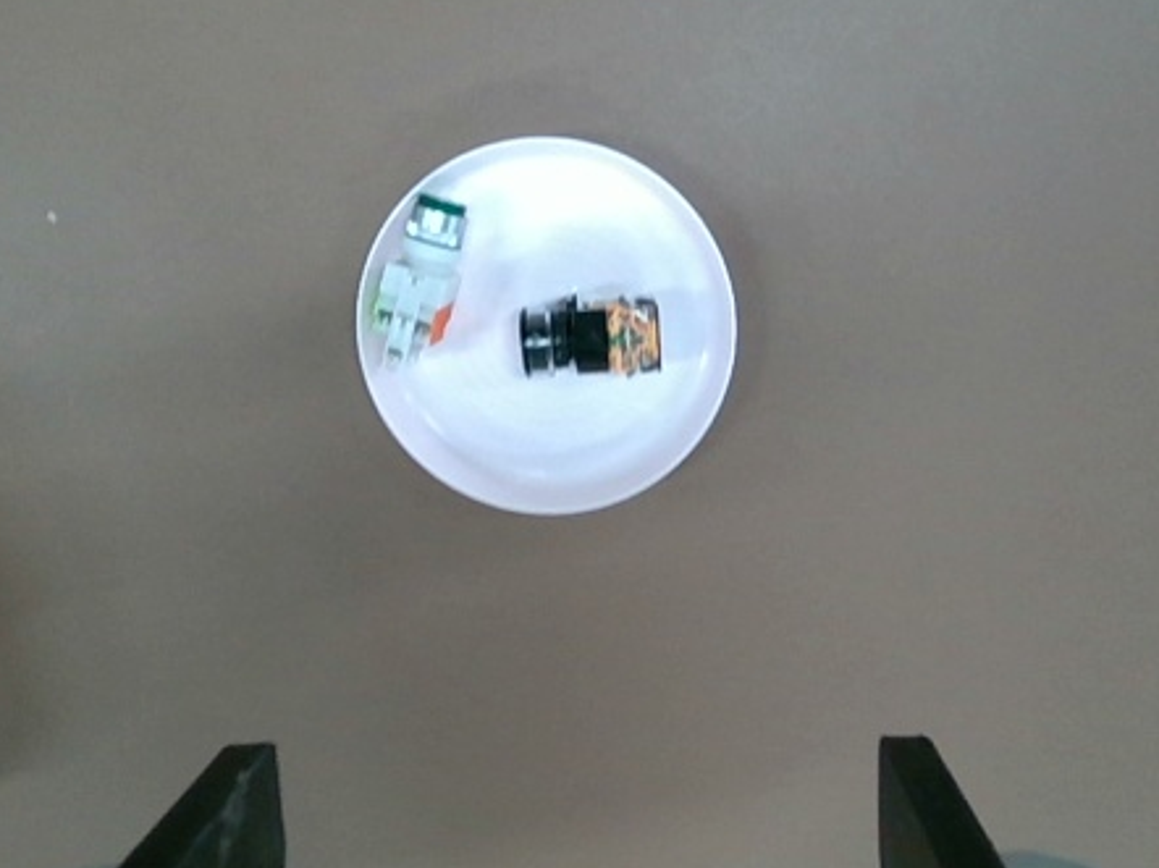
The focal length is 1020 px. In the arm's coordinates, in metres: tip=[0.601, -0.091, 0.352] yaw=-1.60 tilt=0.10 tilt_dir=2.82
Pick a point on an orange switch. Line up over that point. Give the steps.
Orange switch: pixel (588, 336)
Spot straight below the gripper: (634, 371)
Gap right in the picture ~ -0.023 m
Gap up in the picture ~ 0.017 m
Picture right, in the arm's axes = (cos(yaw), sin(yaw)) = (cos(-1.60), sin(-1.60)) = (-0.029, -1.000)
Picture up, in the arm's axes = (-sin(yaw), cos(yaw)) = (1.000, -0.029)
Move = gap right * picture right + gap up * picture up = -0.023 * (-0.029, -1.000) + 0.017 * (1.000, -0.029) = (0.018, 0.023) m
New position = tip + move = (0.601, -0.091) + (0.018, 0.023) = (0.619, -0.068) m
Length of the move = sqrt(0.018**2 + 0.023**2) = 0.029 m
Lined up already (within 0.02 m)? 0.029 >= 0.02, so no
